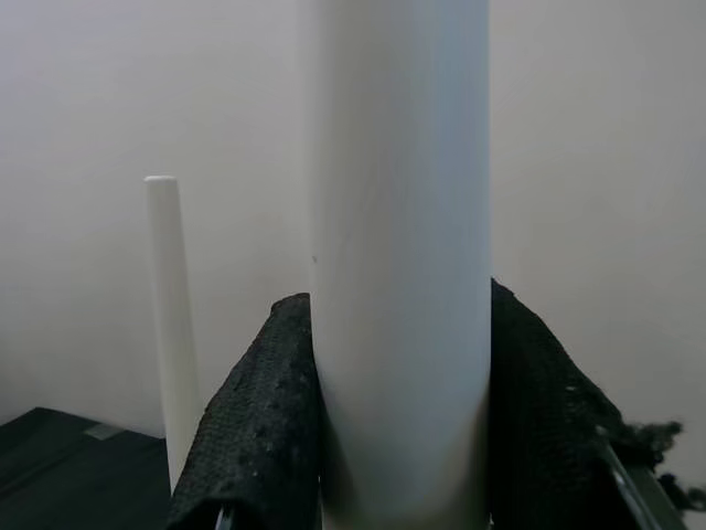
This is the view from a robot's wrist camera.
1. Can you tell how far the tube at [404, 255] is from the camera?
6.1 cm.
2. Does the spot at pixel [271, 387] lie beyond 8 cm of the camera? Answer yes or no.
No.
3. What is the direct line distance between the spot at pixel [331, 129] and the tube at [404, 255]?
2.0 cm.
